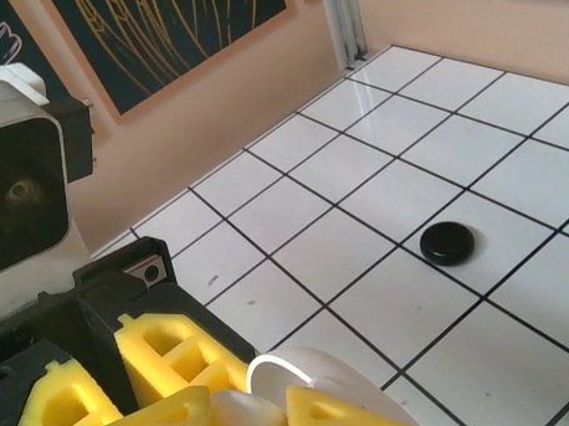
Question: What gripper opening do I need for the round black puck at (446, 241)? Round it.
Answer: I'd say 2in.

